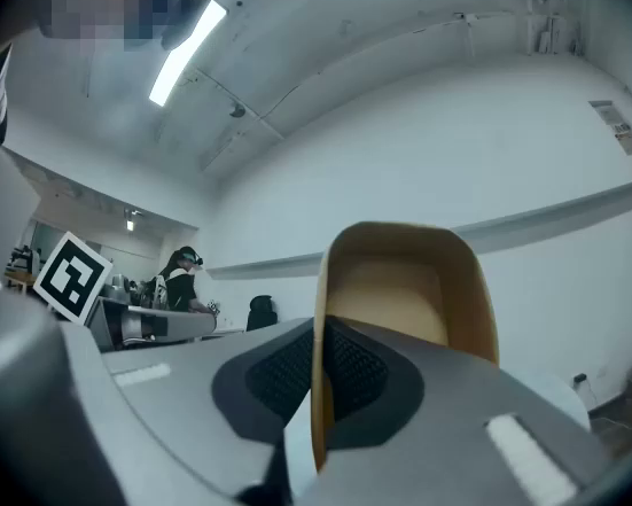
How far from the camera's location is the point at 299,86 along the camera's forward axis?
4.098 ft

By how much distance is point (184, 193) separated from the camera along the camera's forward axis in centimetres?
233.4

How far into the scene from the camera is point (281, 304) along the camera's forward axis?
160.5 centimetres

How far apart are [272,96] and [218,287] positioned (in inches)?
98.74

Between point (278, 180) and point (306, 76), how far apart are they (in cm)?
110.8

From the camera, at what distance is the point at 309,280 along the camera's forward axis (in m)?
1.489

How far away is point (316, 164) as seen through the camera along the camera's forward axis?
1.488 m

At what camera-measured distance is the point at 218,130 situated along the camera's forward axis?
1.888m

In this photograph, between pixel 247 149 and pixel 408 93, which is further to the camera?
pixel 247 149

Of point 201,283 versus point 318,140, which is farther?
point 201,283

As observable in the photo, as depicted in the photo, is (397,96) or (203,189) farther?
(203,189)

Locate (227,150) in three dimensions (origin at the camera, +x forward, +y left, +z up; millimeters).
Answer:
(2072, 1270, 1411)

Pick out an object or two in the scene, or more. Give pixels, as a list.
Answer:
- container [407,289]

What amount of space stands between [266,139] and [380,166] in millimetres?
1596

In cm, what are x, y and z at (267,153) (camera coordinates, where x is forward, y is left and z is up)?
(206.9, 66.3, 132.4)

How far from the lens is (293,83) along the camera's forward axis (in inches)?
48.40

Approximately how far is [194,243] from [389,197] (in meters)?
3.006

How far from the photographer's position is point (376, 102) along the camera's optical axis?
3.929 feet
